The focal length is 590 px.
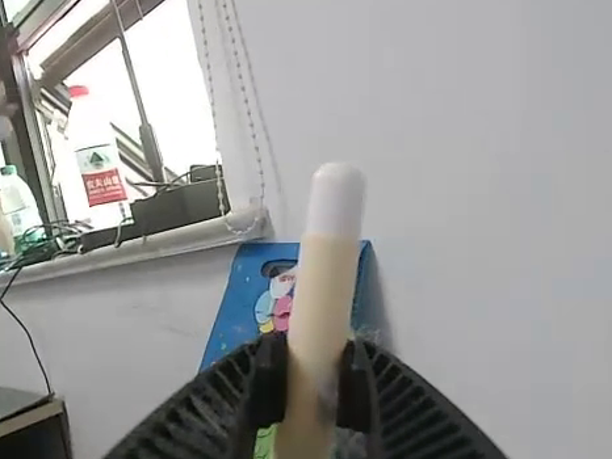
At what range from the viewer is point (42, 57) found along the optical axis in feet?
4.990

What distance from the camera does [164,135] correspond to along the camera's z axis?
3.413ft

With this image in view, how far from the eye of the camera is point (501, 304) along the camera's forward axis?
18.06 inches

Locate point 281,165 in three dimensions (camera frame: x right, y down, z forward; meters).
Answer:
(-0.025, -0.067, 0.624)

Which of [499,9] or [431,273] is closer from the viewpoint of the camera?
[499,9]

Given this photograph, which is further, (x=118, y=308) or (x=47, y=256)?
(x=47, y=256)

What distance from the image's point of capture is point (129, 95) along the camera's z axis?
3.643ft

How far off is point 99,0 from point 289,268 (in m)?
0.965

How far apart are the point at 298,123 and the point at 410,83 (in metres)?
0.141

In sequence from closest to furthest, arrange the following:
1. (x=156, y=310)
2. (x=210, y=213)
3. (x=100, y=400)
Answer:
(x=210, y=213) → (x=156, y=310) → (x=100, y=400)

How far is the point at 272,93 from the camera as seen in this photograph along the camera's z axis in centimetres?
62.5

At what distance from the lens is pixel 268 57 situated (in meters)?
0.624

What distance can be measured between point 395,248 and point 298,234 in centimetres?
12.3

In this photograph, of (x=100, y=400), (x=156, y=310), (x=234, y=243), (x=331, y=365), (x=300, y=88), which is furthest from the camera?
(x=100, y=400)

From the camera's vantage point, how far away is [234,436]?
0.098 metres

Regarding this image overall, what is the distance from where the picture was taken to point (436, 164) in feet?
1.599

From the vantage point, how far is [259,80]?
2.092 ft

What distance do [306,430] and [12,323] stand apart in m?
1.294

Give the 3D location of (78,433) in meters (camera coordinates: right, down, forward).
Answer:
(-0.410, 0.369, 1.107)

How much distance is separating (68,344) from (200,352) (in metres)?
0.408

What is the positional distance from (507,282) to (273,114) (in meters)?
0.305

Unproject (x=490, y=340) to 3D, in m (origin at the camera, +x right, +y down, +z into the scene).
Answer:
(0.149, 0.090, 0.469)

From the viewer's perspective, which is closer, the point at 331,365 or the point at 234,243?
the point at 331,365
